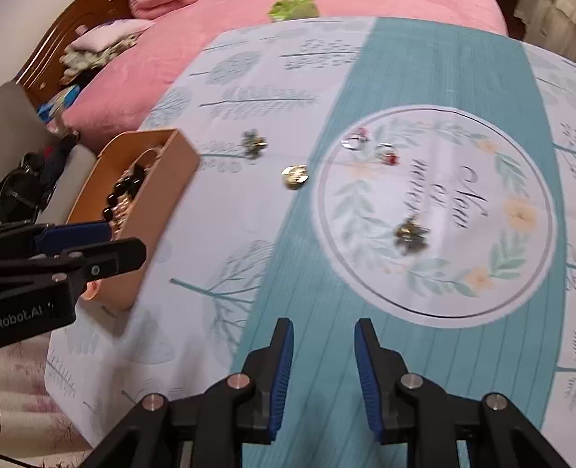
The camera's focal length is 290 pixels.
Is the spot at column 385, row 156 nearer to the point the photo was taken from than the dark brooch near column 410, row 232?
No.

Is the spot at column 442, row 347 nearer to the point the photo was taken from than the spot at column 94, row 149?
Yes.

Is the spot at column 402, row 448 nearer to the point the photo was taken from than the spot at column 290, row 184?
Yes.

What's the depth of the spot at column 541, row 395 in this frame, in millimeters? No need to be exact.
112 millimeters.

